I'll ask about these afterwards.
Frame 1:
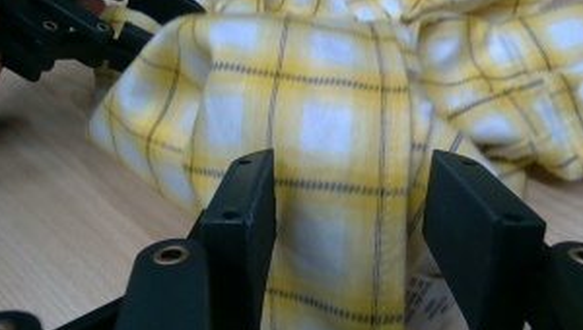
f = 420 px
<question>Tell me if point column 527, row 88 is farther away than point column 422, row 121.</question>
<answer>yes</answer>
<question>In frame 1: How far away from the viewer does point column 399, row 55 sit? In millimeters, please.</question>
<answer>123 mm</answer>
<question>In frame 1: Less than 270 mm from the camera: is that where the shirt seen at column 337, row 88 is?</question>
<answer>yes</answer>
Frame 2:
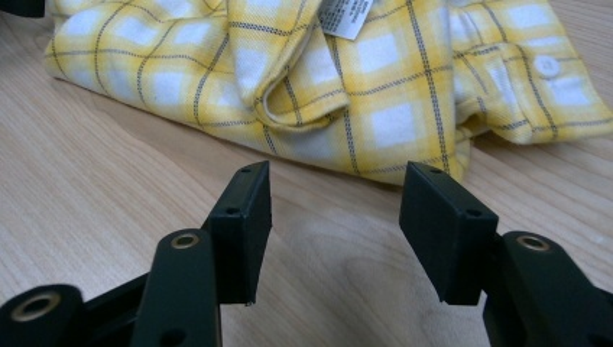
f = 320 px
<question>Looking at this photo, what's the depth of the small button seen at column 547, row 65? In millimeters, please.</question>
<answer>123 mm</answer>
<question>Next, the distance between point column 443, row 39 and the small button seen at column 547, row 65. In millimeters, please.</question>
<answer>49 mm</answer>
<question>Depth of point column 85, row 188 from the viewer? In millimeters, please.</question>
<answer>130 mm</answer>
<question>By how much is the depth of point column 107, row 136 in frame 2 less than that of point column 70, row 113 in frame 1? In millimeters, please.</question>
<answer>109 mm</answer>
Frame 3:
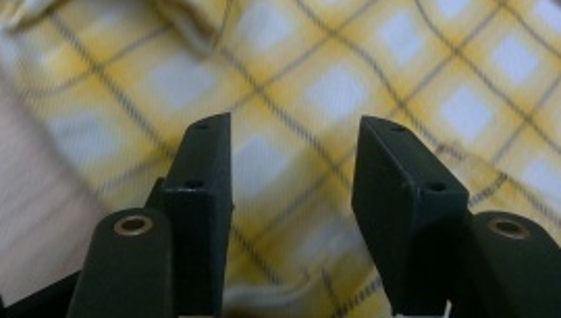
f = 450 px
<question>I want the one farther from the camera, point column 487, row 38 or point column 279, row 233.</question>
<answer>point column 487, row 38</answer>
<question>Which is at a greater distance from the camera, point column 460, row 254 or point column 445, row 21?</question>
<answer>point column 445, row 21</answer>
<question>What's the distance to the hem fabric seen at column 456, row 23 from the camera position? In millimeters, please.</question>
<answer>146 mm</answer>
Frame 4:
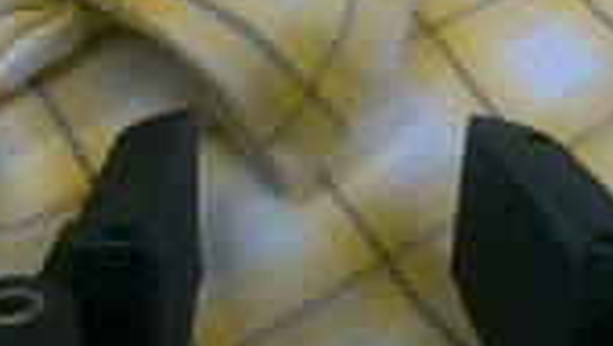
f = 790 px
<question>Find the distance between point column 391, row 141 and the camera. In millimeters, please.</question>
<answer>107 mm</answer>
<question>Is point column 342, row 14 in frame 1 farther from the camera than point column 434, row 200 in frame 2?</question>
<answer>yes</answer>
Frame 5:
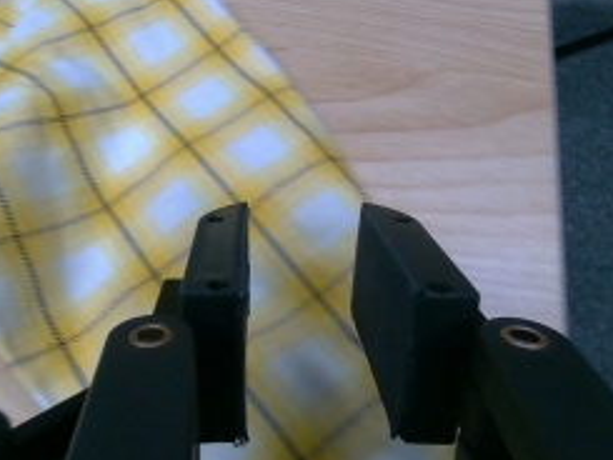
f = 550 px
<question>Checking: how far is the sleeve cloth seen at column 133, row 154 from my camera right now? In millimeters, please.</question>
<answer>161 mm</answer>
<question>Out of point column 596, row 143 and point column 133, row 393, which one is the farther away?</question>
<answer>point column 596, row 143</answer>
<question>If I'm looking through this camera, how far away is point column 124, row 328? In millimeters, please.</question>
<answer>70 mm</answer>
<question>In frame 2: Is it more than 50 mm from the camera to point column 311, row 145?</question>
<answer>yes</answer>
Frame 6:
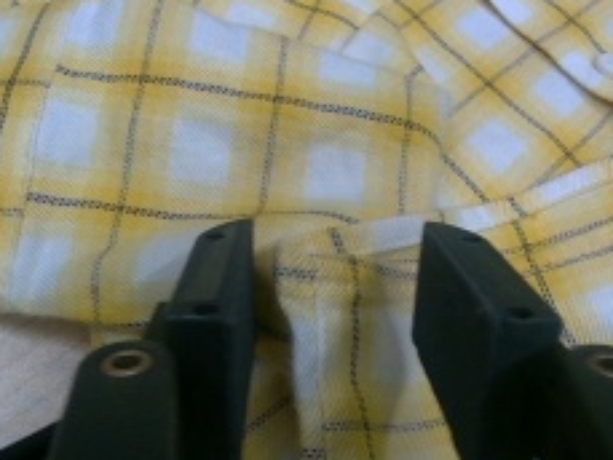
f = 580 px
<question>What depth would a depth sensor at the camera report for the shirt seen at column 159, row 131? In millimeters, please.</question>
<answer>125 mm</answer>
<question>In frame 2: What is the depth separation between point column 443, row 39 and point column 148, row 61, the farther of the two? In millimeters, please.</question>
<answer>25 mm</answer>
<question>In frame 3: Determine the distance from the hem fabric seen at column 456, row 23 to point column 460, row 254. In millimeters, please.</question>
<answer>98 mm</answer>
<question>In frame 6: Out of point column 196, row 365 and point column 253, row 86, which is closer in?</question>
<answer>point column 196, row 365</answer>
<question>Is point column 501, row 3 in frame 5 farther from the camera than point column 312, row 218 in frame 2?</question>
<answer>yes</answer>
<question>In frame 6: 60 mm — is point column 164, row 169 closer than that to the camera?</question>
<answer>no</answer>
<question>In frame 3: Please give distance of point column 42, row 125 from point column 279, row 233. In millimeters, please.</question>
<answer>63 mm</answer>
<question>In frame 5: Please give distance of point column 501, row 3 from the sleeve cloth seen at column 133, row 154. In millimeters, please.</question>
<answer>140 mm</answer>
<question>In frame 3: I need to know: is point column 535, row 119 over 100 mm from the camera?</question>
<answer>yes</answer>
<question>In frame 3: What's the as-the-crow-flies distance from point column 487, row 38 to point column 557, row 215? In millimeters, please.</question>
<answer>58 mm</answer>
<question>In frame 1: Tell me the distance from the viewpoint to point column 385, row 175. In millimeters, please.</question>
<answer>106 mm</answer>
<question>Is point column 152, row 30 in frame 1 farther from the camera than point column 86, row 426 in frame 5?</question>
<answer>yes</answer>
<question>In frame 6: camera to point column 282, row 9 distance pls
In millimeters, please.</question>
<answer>165 mm</answer>
